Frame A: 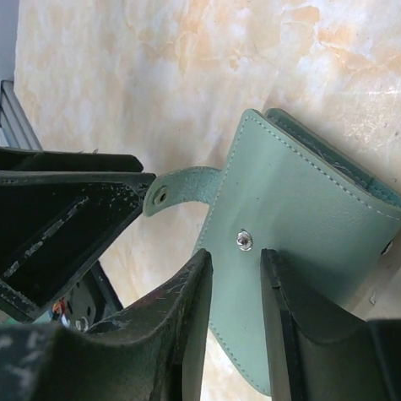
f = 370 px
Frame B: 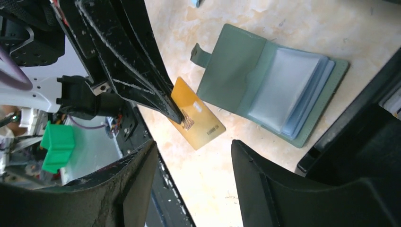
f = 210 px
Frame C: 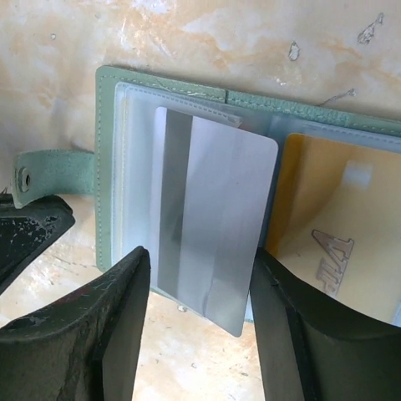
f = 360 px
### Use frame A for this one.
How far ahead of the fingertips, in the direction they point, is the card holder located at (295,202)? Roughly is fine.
approx. 9 millimetres

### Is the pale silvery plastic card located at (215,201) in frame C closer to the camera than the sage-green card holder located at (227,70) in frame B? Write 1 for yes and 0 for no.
1

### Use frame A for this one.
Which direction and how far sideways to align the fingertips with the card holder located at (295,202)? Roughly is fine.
right 22 millimetres

